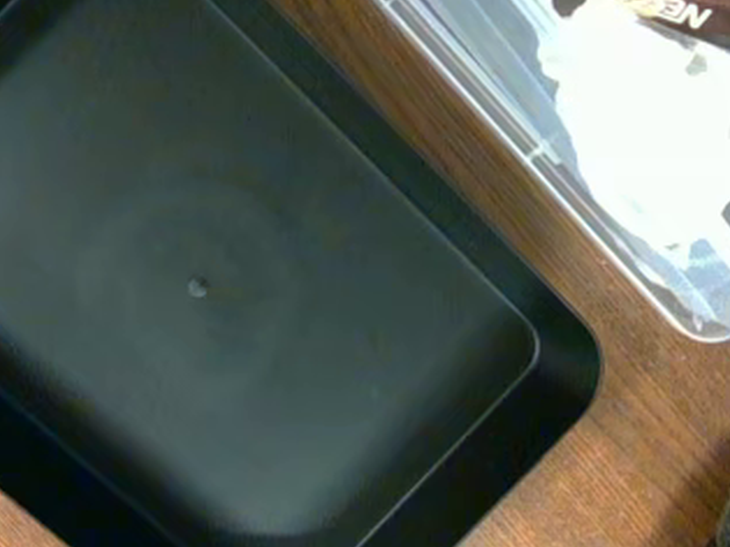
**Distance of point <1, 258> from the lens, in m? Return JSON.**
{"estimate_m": 0.29}

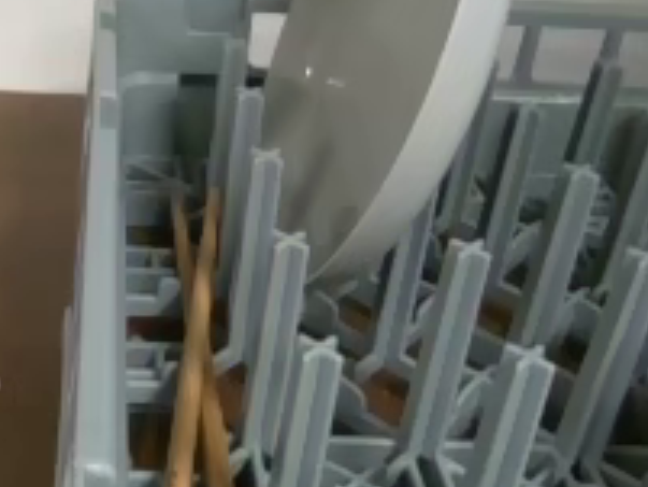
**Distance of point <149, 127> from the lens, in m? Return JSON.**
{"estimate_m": 0.49}

